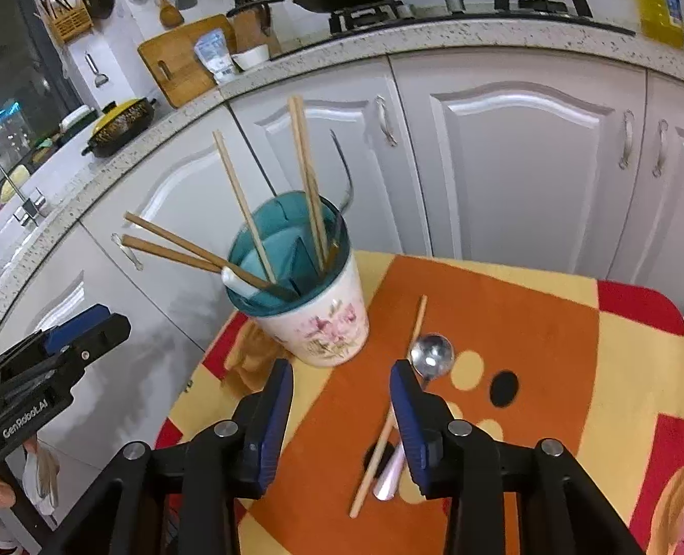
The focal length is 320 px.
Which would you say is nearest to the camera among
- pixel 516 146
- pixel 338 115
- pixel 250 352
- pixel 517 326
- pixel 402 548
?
pixel 402 548

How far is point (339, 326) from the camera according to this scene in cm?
27.5

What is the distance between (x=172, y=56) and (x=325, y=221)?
3.109 ft

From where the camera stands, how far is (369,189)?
2.356 ft

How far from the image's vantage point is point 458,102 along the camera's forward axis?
0.454m

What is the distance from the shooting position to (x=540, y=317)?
0.909 feet

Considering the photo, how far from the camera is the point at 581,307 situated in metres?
0.263

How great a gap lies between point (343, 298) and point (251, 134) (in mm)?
672

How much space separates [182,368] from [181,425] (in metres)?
0.463

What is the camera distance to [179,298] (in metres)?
0.695

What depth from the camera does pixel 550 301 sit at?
28.3 cm

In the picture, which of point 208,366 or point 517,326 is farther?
point 208,366

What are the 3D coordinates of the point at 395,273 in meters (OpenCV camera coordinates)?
(0.066, -0.005, 0.383)

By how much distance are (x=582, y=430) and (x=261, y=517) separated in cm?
30.1

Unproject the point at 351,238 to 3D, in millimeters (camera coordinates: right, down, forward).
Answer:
(29, -111, 895)

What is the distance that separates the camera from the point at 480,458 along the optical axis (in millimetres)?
63

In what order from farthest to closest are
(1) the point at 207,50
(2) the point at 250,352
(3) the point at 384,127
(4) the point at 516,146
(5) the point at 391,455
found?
(1) the point at 207,50 → (3) the point at 384,127 → (4) the point at 516,146 → (2) the point at 250,352 → (5) the point at 391,455

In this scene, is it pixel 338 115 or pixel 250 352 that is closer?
pixel 250 352

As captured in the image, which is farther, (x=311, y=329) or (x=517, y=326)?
(x=517, y=326)

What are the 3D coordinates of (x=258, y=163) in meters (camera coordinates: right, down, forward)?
(-0.235, -0.324, 0.826)

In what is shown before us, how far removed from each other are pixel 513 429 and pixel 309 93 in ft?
2.172

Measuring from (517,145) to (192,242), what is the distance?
73.0 cm

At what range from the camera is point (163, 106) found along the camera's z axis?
834 mm
